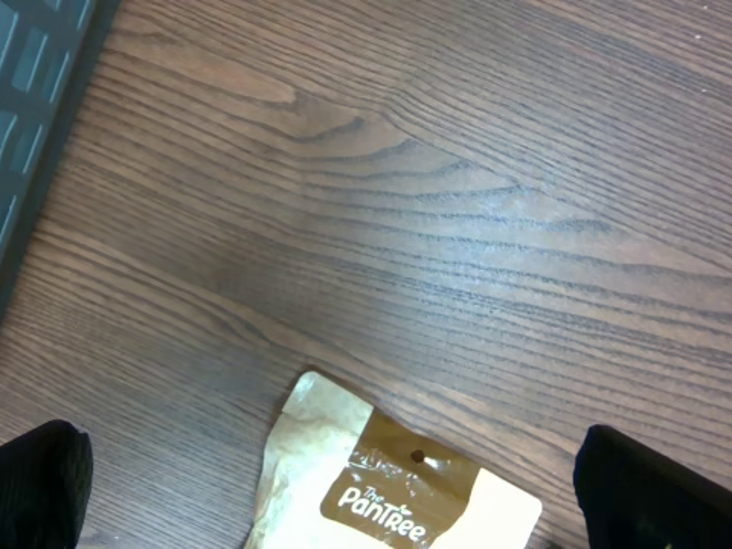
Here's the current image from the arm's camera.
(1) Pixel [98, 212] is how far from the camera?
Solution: Pixel [98, 212] sits about 26.4 cm away.
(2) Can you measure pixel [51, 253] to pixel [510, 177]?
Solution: 25.9 cm or so.
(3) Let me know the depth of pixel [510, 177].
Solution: Close to 27.6 cm.
